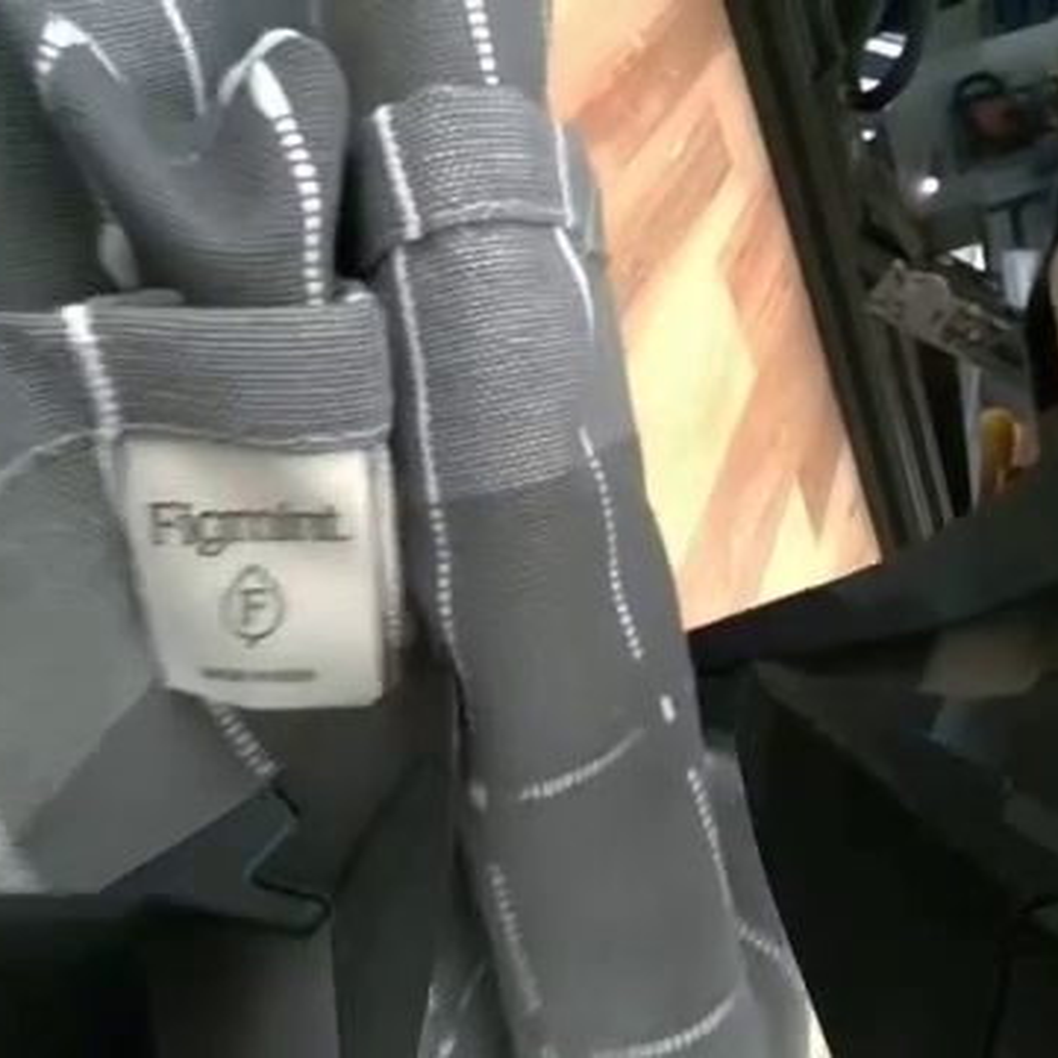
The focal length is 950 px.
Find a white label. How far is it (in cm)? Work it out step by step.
Location: (257, 524)
Edge pixels: (137, 569), (381, 579)
Span in the image = √((381 - 137)² + (579 - 569)²) = 244 px
Real span ≈ 2.6 cm
Distance = focal length · real span / span in the image = 950 · 2.6 / 244 = 10.1 cm
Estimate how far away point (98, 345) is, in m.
0.090
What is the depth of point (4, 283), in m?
0.091
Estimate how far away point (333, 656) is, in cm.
9.9
